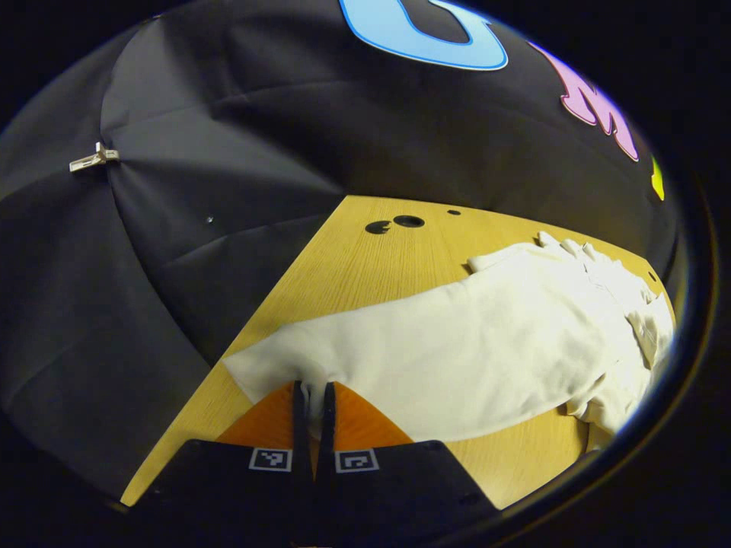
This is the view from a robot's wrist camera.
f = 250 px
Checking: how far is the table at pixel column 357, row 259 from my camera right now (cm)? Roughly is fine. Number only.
30
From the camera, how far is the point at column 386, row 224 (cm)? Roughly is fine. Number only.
39
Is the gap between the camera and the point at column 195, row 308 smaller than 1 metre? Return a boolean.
True
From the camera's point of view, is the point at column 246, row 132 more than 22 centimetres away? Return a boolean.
True
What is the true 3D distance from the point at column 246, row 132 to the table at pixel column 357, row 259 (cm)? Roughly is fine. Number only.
36
